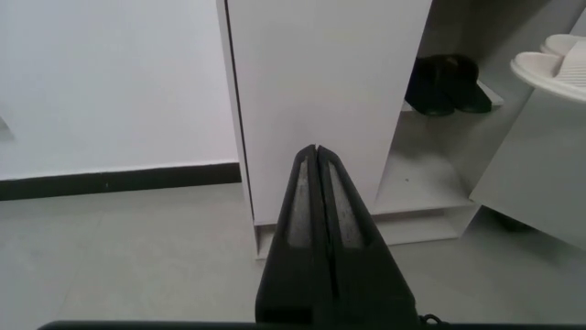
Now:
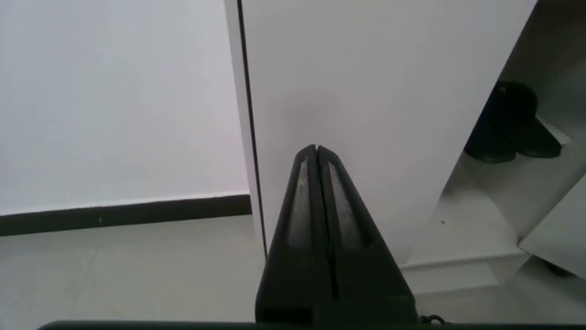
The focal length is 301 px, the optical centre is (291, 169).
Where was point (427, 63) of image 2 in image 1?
[365, 22]
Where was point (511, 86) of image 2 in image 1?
[459, 58]
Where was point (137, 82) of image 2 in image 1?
[142, 56]
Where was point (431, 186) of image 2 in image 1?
[383, 131]
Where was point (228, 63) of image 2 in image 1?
[220, 39]
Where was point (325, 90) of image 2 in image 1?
[290, 42]
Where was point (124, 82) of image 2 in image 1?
[131, 56]
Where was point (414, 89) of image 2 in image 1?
[357, 43]
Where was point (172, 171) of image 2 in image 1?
[171, 139]
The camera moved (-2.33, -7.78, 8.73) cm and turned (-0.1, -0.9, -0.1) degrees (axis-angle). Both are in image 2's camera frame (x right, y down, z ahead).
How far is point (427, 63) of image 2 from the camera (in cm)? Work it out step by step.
In image 1: (365, 22)
Lens distortion: small
Corrected for the turn = (365, 22) rotated by (0.1, 0.9, 0.1) degrees = (370, 21)
Disparity in x = 370 - 427 = -57 px
Pixels from centre = 370 - 291 = 79 px
Depth = (focal length * move right - pixels from centre * move ahead) / disparity = (301 * (-2.33) - 79 * 8.73) / (-57) = (-701.33 - 689.67) / (-57) = -1391 / (-57) = 24.4 cm
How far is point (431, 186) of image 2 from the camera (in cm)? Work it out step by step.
In image 1: (383, 131)
Lens distortion: small
Corrected for the turn = (383, 131) rotated by (0.1, 0.9, 0.1) degrees = (388, 130)
Disparity in y = 130 - 186 = -56 px
Pixels from centre = 130 - 169 = -39 px
Depth = (focal length * move down - pixels from centre * move ahead) / disparity = (301 * (-7.78) - (-39) * 8.73) / (-56) = (-2341.78 - (-340.47)) / (-56) = -2001.31 / (-56) = 35.7 cm
